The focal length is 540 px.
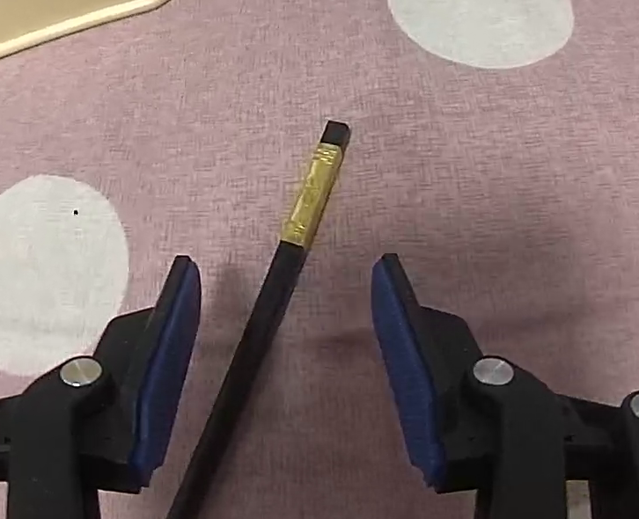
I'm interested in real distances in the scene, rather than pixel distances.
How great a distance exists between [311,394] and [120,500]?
0.06 m

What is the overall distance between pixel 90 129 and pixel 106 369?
0.403 ft

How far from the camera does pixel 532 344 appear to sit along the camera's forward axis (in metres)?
0.13

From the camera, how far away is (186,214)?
15.9cm

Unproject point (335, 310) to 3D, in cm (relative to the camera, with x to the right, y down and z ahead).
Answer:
(0.4, 1.3, 14.3)

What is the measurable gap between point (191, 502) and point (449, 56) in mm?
158

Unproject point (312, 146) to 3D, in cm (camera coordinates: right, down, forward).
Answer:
(-0.2, -3.5, 16.3)

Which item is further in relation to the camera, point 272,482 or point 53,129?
point 53,129

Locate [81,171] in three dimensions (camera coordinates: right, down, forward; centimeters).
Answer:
(-8.1, -2.7, 17.0)

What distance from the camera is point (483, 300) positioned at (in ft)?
0.46

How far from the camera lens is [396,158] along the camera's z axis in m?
0.16

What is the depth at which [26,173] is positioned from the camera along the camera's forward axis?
6.78 inches

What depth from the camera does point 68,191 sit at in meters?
0.17

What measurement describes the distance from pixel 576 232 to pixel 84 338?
14.3cm

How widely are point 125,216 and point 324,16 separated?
4.03 inches

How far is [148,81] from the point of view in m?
0.18

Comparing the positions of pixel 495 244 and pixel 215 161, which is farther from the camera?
pixel 215 161

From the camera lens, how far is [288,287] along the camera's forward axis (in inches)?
5.70

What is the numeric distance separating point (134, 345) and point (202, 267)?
0.06 metres

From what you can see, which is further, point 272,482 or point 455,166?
point 455,166

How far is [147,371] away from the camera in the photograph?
8.7 centimetres

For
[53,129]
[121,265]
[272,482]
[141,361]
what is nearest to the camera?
[141,361]

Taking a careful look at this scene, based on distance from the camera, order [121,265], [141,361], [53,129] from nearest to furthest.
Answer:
[141,361] < [121,265] < [53,129]
